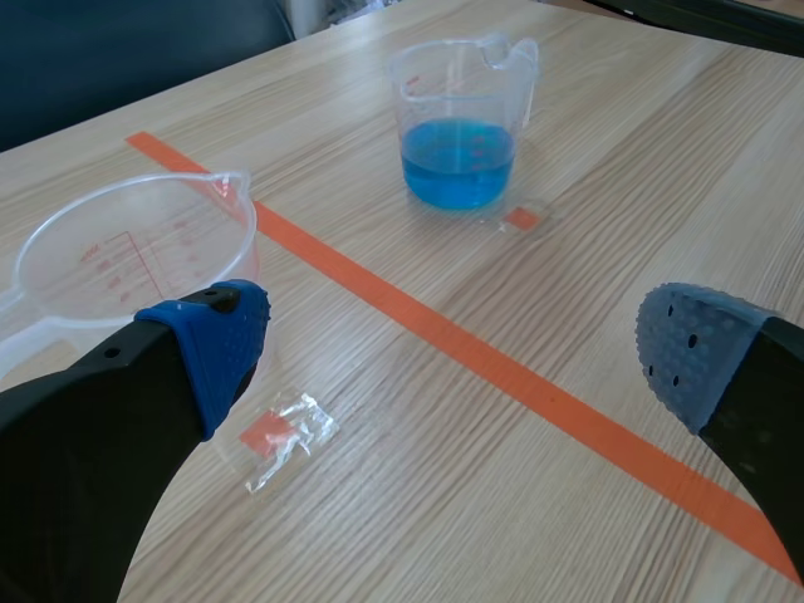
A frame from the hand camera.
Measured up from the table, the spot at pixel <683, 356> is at 5.1 inches.
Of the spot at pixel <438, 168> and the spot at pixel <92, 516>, the spot at pixel <92, 516> is higher.
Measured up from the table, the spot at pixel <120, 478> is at 5.3 inches.
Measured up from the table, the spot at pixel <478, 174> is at 1.3 inches.
